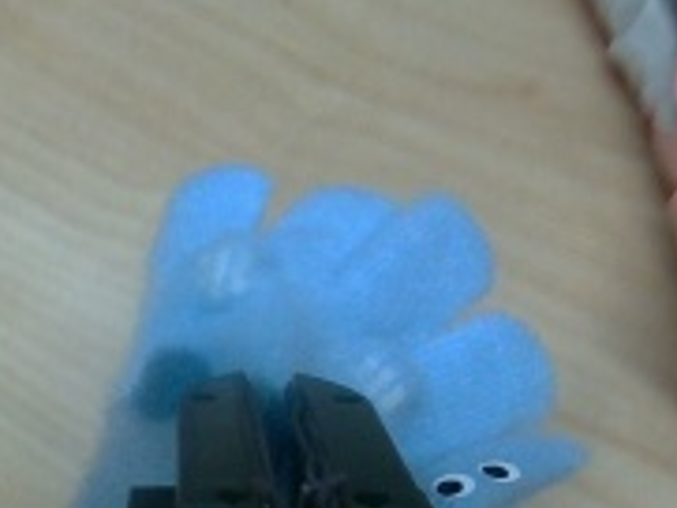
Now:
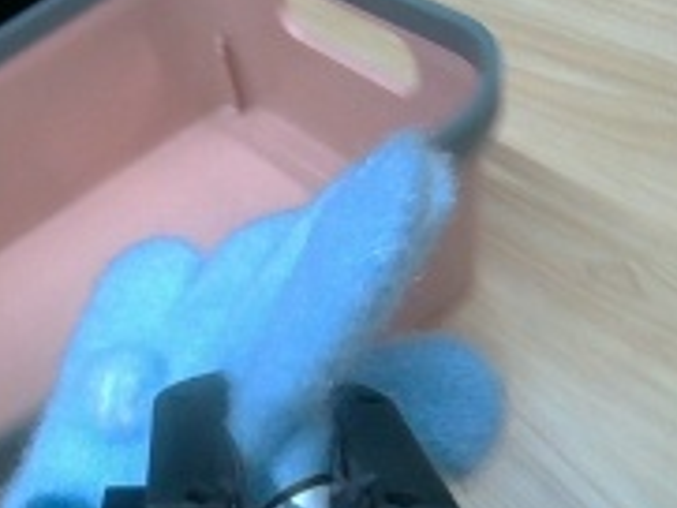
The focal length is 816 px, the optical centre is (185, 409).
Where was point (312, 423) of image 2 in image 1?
moved
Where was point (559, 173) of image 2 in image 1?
out of view
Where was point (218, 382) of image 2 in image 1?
moved
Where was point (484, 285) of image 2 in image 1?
out of view
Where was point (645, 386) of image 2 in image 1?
out of view
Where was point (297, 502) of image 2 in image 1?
moved
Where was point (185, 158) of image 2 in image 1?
out of view
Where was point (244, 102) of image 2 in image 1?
out of view
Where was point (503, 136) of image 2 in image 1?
out of view
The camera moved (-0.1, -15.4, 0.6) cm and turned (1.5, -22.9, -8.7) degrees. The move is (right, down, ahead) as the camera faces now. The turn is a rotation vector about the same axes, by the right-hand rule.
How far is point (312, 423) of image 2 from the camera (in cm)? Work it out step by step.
In image 1: it moved, so can't triangulate
Estimated depth ≈ 9.1 cm
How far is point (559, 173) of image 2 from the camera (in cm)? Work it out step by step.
In image 1: out of view, so can't triangulate
Estimated depth ≈ 31.8 cm
